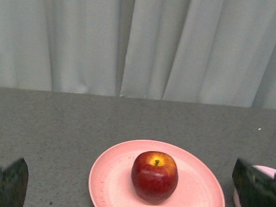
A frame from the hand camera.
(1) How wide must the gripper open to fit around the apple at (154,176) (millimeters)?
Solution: 72 mm.
